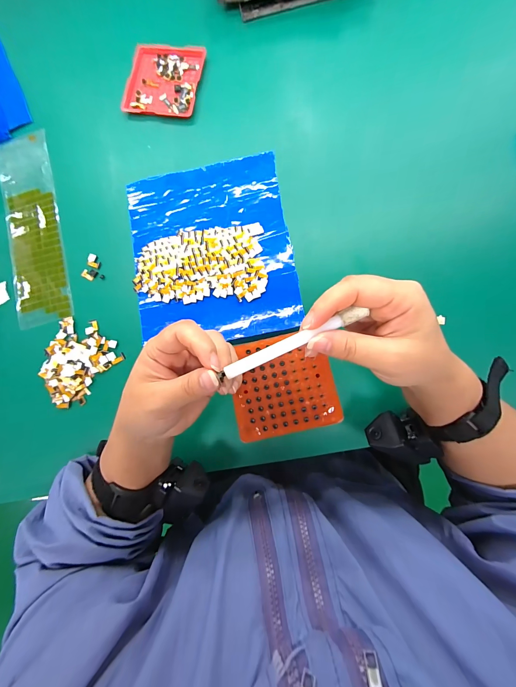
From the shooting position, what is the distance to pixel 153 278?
341mm

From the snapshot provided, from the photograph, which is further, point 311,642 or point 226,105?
point 226,105

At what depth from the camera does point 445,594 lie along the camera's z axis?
181 millimetres

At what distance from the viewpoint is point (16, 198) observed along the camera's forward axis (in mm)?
377

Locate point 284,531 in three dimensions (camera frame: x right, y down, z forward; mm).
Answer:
(23, 161, 237)

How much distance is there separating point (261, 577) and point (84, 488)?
0.565 feet

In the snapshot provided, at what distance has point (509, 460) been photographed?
0.23 meters

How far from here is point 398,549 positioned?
211mm

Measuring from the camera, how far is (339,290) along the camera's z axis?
0.17 m

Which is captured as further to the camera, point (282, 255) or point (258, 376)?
point (282, 255)

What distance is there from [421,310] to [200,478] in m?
0.24

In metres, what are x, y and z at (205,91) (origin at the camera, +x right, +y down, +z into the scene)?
(-0.070, -0.333, 0.364)

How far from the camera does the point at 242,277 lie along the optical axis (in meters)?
0.33

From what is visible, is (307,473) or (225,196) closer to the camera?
(307,473)

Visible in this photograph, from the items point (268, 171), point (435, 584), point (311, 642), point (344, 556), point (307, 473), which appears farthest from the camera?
point (268, 171)

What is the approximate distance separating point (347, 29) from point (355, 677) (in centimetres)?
63.1

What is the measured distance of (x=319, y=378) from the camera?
24.0 centimetres

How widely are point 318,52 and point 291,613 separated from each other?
60.3cm

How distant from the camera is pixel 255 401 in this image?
0.789 ft

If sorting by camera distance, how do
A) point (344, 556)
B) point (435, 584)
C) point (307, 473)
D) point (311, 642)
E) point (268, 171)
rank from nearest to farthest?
point (311, 642) < point (435, 584) < point (344, 556) < point (307, 473) < point (268, 171)

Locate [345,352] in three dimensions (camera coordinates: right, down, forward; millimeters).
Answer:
(55, 5, 174)

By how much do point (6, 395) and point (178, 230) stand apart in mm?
321

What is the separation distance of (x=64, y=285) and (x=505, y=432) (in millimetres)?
491
